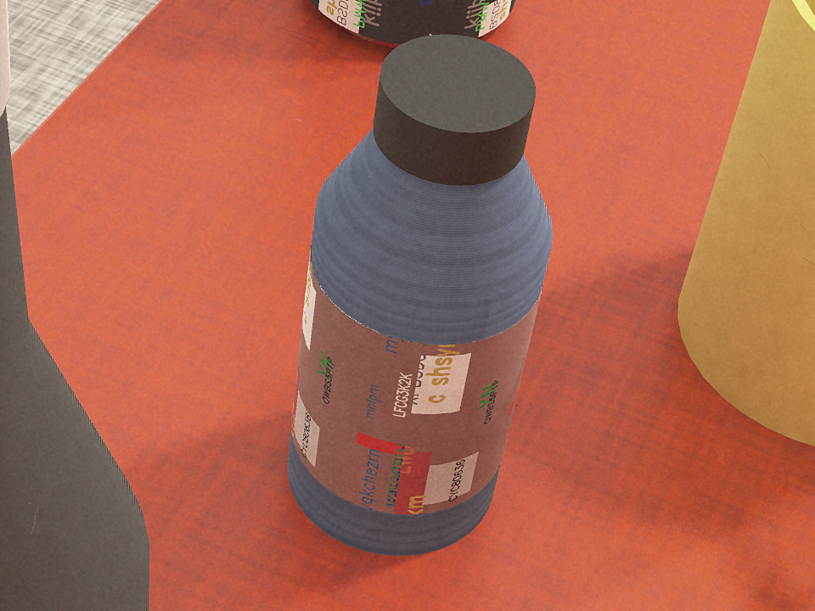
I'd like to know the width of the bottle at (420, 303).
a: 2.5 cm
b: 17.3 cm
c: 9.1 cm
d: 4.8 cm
d
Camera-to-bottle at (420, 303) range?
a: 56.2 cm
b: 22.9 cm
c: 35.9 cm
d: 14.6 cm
c
